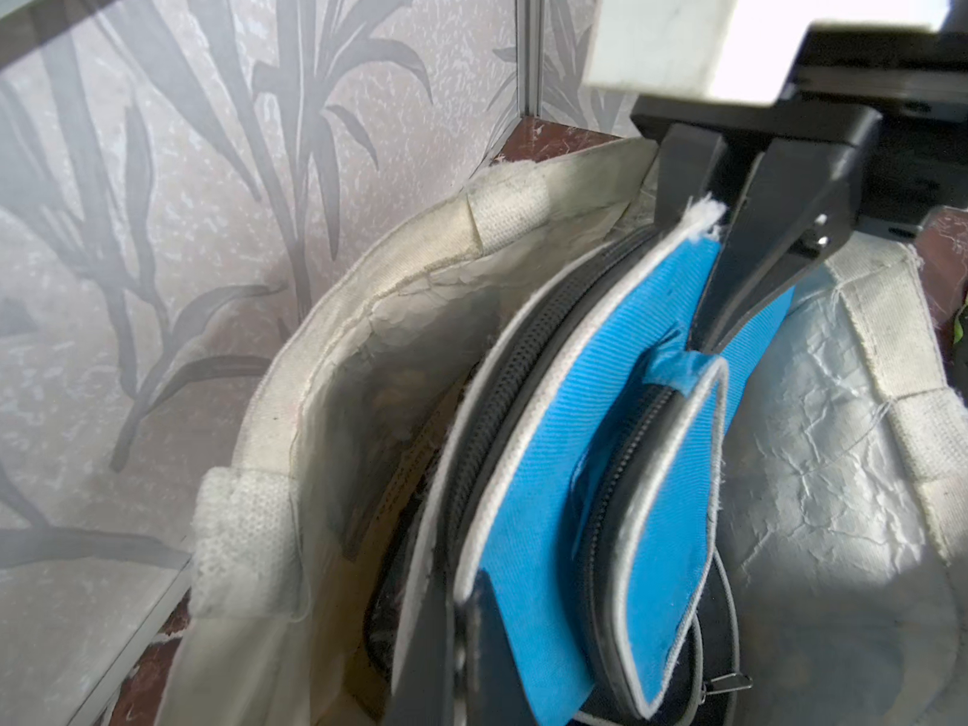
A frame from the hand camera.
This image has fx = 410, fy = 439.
If we only count the gripper's forward direction, how far is the bag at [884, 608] from the fingertips? In centimeters, please. 6.8 centimeters
Camera view: the bag left or right of the gripper? right
